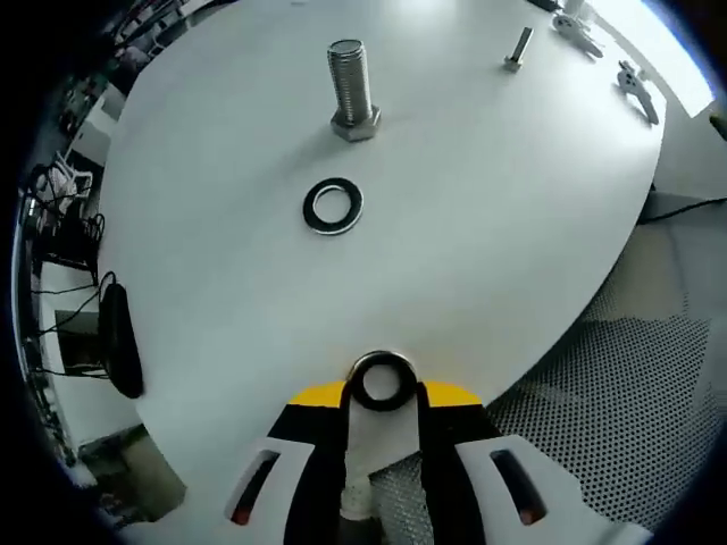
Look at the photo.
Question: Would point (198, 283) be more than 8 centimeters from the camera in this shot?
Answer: Yes.

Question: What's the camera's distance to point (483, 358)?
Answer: 12.8 centimeters.

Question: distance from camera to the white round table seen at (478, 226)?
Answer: 13.5 centimeters.

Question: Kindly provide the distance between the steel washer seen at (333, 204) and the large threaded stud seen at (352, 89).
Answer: 7.1 centimeters.

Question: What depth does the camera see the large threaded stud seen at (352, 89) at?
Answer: 10.0 centimeters.

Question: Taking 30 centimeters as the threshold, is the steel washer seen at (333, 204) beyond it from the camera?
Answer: No.

